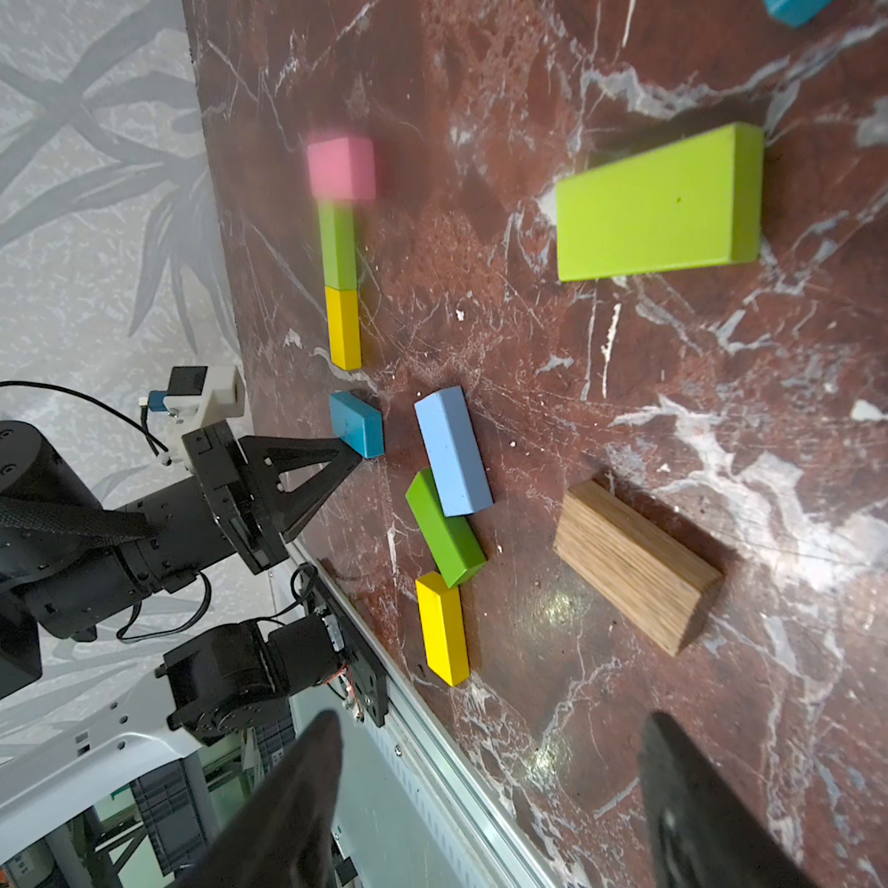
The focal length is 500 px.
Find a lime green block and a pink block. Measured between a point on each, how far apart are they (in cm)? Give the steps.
Lime green block: at (664, 211), depth ≈ 13.7 cm
Pink block: at (339, 158), depth ≈ 28.0 cm
Offset in the image plane ≈ 16.0 cm
Depth offset = 28.0 − 13.7 = 14.3 cm
Total distance = √(offset in the image plane² + depth offset²) = √(16.0² + 14.3²) = 21.5 cm
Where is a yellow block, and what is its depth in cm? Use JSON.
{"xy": [438, 596], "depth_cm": 30.3}
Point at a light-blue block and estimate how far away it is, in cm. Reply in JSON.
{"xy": [442, 414], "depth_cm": 25.2}
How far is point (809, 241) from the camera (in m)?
0.125
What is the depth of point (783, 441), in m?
0.140
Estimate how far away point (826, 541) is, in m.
0.137
